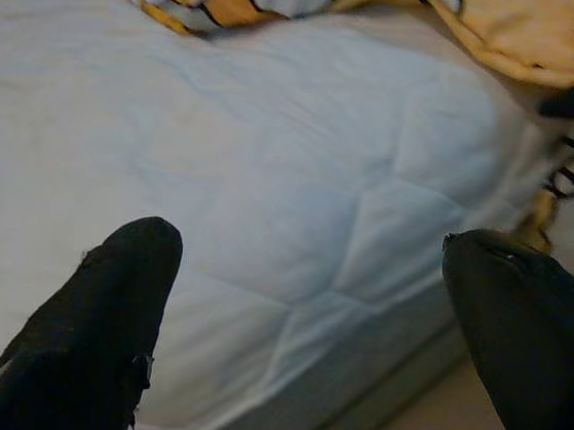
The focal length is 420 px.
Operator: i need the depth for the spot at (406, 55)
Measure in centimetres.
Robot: Approximately 41.5 centimetres
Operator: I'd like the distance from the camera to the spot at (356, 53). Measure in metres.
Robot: Approximately 0.428 metres
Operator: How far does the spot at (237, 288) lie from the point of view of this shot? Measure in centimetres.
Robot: Approximately 31.7 centimetres
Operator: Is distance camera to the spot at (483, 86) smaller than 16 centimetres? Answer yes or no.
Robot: No
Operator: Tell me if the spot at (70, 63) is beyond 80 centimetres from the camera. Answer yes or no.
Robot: No
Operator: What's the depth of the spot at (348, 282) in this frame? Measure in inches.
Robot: Approximately 13.6 inches
